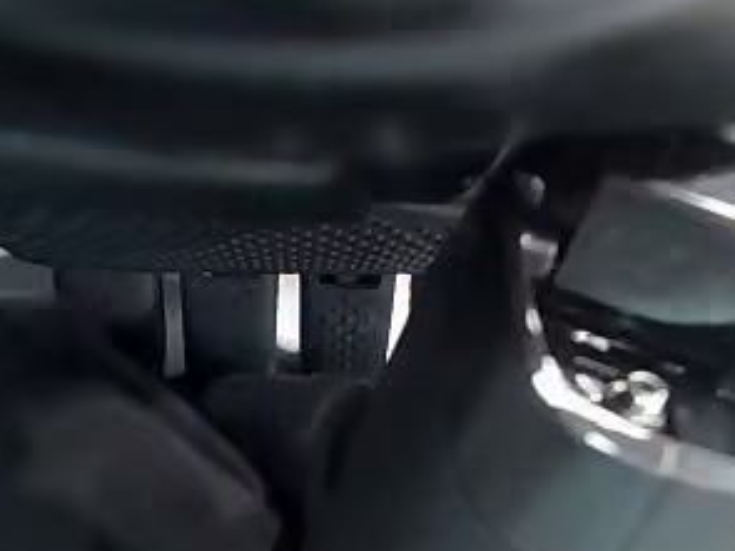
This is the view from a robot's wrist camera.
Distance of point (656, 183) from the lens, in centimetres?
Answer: I'd say 6.8 centimetres.
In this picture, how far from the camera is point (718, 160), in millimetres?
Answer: It's 69 millimetres away.
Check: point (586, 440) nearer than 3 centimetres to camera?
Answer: No.
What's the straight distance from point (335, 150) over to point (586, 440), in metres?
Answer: 0.032 metres
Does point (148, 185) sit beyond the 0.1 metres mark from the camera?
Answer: No.
